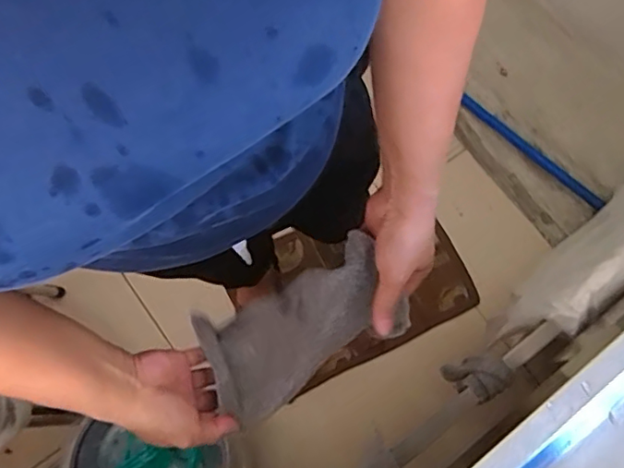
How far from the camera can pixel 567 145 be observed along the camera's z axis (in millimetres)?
1277

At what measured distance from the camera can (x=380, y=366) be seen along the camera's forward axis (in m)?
1.262

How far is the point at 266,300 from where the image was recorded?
0.612 m

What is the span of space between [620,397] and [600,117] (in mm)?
1007

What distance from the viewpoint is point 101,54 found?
0.207m

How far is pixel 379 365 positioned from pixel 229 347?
0.724m

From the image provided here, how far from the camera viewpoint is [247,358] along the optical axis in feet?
1.953

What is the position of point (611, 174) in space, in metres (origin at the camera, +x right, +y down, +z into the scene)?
(0.671, -0.132, 1.242)

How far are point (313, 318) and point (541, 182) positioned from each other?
3.018 feet

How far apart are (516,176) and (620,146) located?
9.06 inches

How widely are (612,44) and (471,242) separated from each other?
52.4 centimetres

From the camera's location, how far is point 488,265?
4.342 ft

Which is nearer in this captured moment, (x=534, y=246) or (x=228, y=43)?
(x=228, y=43)

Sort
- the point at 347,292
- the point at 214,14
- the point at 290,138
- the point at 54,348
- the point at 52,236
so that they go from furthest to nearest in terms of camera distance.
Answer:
the point at 347,292
the point at 54,348
the point at 290,138
the point at 52,236
the point at 214,14

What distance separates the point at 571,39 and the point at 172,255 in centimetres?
116.3

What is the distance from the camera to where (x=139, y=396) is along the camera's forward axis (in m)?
0.493

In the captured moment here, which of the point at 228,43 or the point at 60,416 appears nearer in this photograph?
the point at 228,43

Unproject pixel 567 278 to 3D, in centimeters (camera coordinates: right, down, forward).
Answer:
(37.8, 6.6, 82.6)

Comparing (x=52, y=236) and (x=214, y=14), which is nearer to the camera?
(x=214, y=14)

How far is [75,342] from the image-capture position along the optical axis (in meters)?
0.465

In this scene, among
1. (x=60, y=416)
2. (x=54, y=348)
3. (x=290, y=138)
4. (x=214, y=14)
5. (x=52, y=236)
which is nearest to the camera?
(x=214, y=14)

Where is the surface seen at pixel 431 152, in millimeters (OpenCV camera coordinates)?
(94, -64, 445)

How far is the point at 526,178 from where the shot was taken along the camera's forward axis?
1.308 metres
